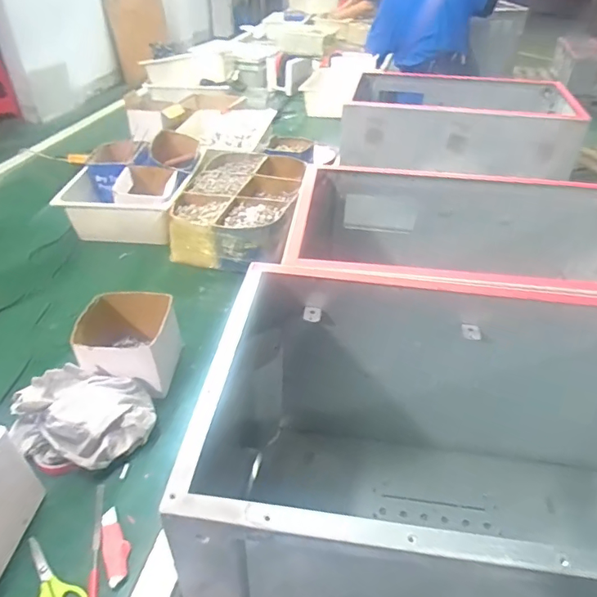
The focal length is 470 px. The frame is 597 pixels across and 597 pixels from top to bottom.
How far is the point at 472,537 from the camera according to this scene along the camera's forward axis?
1.025ft

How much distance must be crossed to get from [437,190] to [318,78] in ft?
4.867

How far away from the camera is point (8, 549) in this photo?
0.559 meters

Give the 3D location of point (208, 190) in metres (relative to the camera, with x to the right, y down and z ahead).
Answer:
(-0.220, -0.262, 1.152)

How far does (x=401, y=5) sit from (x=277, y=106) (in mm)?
743

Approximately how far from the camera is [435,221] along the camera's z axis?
0.829 metres

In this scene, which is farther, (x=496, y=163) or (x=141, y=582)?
(x=496, y=163)

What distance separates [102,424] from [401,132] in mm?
882

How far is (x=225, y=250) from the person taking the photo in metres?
1.049

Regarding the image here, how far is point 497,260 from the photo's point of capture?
34.09 inches

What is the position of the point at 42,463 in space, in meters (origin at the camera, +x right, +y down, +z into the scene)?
(-0.373, 0.241, 0.691)

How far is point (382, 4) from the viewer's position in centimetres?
219.5

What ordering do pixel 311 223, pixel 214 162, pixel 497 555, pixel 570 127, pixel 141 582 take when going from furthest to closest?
pixel 214 162
pixel 570 127
pixel 311 223
pixel 141 582
pixel 497 555

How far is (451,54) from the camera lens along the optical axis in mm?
2034

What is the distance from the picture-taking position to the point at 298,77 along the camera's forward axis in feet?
7.233

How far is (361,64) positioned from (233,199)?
137.4 cm

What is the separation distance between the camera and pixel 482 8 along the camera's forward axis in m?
2.106

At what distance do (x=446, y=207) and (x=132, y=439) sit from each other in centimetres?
62.9

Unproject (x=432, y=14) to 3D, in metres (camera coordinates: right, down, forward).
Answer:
(0.582, -1.238, 2.062)

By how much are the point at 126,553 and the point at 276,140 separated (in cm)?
119.5

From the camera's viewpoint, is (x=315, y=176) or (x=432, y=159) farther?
(x=432, y=159)

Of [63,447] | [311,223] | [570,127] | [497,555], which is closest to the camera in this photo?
[497,555]
